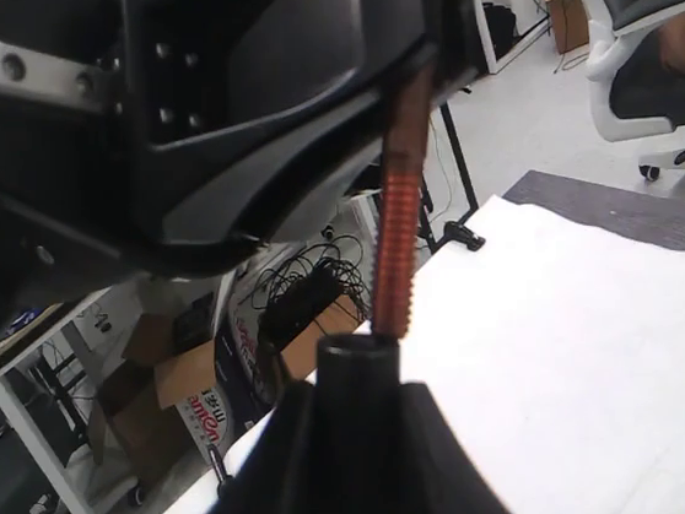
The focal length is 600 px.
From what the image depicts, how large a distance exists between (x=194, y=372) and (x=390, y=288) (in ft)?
4.13

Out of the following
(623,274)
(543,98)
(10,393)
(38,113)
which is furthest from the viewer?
(543,98)

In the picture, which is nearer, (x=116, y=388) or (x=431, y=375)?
(x=431, y=375)

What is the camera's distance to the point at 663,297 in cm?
53.2

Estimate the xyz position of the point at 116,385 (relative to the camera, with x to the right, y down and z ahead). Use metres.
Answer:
(-0.553, 0.315, 1.548)

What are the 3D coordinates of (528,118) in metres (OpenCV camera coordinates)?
(0.840, -0.626, 2.772)

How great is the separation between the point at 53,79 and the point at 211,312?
1347mm

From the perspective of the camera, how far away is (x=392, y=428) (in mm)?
108

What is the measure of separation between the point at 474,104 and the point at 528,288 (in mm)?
2774

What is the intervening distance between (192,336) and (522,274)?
36.32 inches

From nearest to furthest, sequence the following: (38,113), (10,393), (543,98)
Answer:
(38,113)
(10,393)
(543,98)

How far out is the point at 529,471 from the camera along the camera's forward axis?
1.493 ft

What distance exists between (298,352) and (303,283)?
23.9 centimetres

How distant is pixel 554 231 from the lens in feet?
2.26

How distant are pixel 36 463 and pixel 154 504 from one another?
1.102 ft

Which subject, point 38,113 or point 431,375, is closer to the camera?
point 38,113

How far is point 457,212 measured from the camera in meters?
2.37

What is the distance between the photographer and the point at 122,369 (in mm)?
1595

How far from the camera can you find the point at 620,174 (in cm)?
206.0

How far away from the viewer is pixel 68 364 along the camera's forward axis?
5.372ft

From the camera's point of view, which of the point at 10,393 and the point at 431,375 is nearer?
the point at 431,375

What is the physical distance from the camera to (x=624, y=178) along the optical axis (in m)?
2.03

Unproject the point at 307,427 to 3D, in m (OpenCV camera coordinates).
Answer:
(-0.006, 0.028, 0.104)
